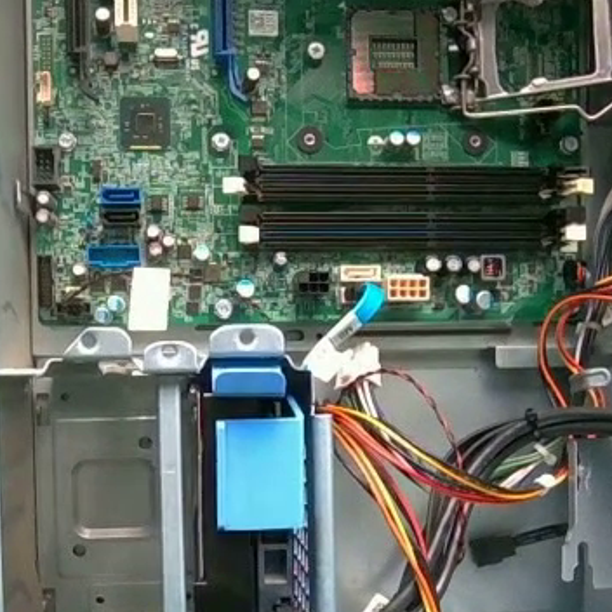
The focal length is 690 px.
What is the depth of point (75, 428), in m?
0.311
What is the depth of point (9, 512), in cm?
25.5
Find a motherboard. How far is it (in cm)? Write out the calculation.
Location: (259, 148)
Edge pixels: (33, 145), (579, 145)
Span in pixels = 579 - 33 = 546 px
Physical span ≈ 24.1 cm
Distance from the camera = focal length × physical span / span in pixels = 690 × 24.1 / 546 = 30.5 cm
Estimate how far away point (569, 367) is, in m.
0.295
